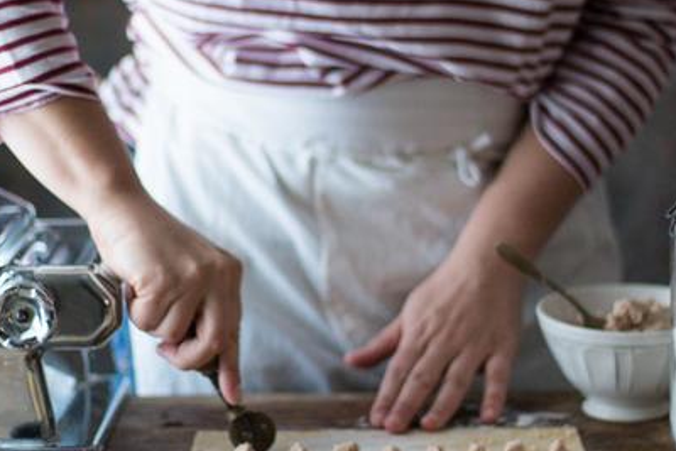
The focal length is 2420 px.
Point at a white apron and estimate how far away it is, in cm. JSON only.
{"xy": [338, 213], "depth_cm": 184.3}
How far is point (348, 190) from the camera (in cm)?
183.9
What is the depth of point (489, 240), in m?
1.792
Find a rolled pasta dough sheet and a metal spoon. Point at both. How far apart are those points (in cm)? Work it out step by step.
Rolled pasta dough sheet: at (408, 445), depth ≈ 166.5 cm
Metal spoon: at (548, 282), depth ≈ 171.7 cm
Difference across the image ≈ 15.0 cm
Depth difference = 171.7 − 166.5 = 5.2 cm
Total distance = √(difference across the image² + depth difference²) = √(15.0² + 5.2²) = 15.9 cm
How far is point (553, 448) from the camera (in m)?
1.632
